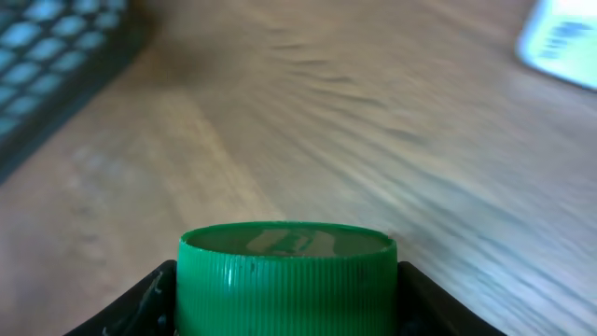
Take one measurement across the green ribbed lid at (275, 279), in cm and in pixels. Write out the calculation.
Real size ≈ 5.8 cm
Endpoints: (177, 279), (395, 279)
Size in the image = 395 - 177 = 218 px
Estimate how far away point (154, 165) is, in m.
0.305
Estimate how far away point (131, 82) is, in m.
0.360
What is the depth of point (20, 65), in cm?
29.9
